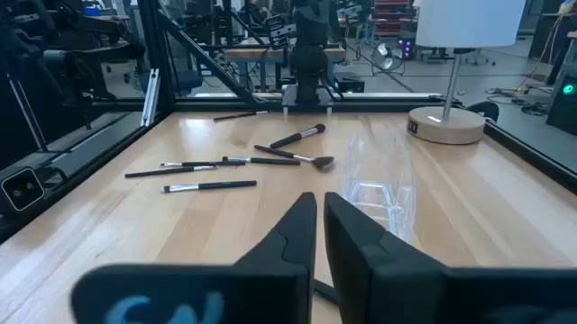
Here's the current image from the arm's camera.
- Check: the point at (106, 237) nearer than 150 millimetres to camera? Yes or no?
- no
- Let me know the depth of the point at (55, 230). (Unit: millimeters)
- about 364 millimetres
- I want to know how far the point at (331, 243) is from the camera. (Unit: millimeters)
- about 92 millimetres
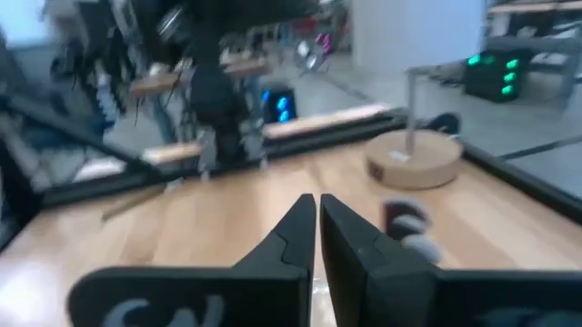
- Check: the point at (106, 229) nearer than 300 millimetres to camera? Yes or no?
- no
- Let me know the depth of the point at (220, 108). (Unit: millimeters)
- about 509 millimetres
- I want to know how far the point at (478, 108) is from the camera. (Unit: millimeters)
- about 3191 millimetres
